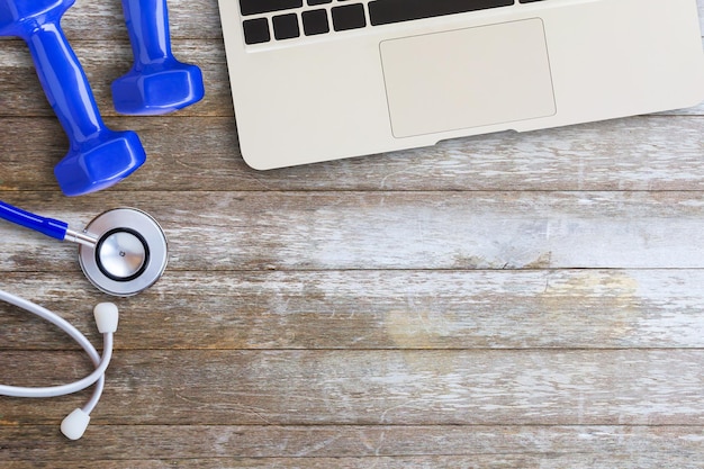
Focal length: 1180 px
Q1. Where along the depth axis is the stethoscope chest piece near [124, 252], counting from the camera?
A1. It's about 749 mm away.

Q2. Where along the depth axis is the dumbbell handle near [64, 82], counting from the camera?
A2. It's about 712 mm away.

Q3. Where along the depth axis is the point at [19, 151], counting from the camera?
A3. It's about 756 mm away.

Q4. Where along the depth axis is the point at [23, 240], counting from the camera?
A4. It's about 759 mm away.

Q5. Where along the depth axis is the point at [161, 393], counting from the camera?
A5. It's about 765 mm away.

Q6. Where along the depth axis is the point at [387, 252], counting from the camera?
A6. It's about 767 mm away.

